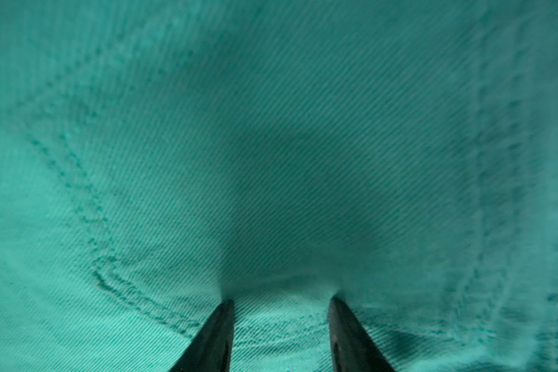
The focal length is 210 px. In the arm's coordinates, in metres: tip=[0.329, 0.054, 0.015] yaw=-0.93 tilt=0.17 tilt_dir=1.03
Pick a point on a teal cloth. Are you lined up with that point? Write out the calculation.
Teal cloth: at (273, 155)
Where the gripper would land: (280, 306)
Offset right in the picture ≈ -0.004 m
Offset up in the picture ≈ 0.065 m
Picture right, in the arm's axes = (cos(yaw), sin(yaw)) = (cos(-0.93), sin(-0.93)) = (0.598, -0.802)
Picture up, in the arm's axes = (-sin(yaw), cos(yaw)) = (0.802, 0.598)
Move = offset right × picture right + offset up × picture up = -0.004 × (0.598, -0.802) + 0.065 × (0.802, 0.598) = (0.050, 0.042) m
Goal = tip + move = (0.329, 0.054) + (0.050, 0.042) = (0.379, 0.096) m
Length of the move = √(0.050² + 0.042²) = 0.065 m
Lined up (within 0.02 m)? 0.065 ≥ 0.02, so no
